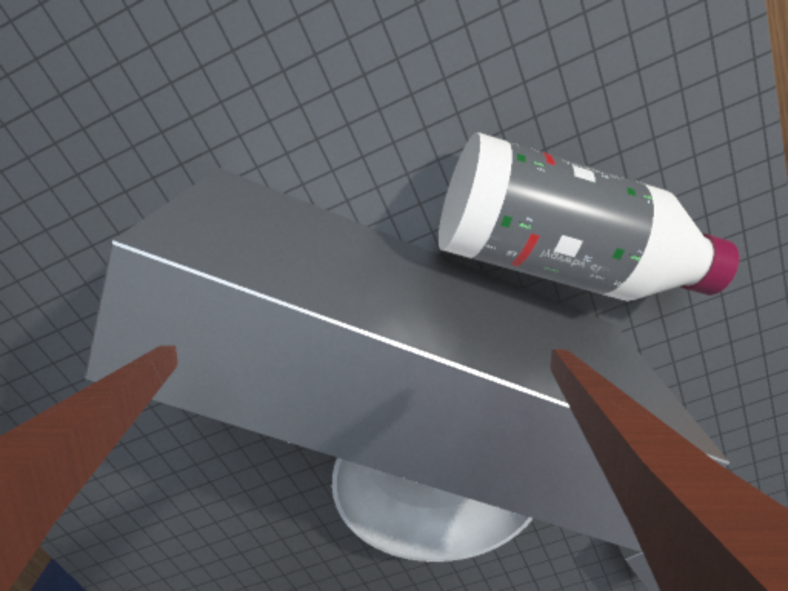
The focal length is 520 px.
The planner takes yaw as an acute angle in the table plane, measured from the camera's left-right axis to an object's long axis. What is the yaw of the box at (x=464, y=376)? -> about 23 deg
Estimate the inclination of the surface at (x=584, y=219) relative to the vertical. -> about 71 deg
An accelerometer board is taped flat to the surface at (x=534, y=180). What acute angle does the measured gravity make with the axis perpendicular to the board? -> about 41 deg
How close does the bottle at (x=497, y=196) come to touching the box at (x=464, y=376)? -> about 1.3 cm
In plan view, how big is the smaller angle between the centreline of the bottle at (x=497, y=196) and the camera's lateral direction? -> about 16 deg
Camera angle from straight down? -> about 25 deg
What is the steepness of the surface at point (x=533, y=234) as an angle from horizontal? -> about 6 deg
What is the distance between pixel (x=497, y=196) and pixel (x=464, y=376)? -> about 8.4 cm
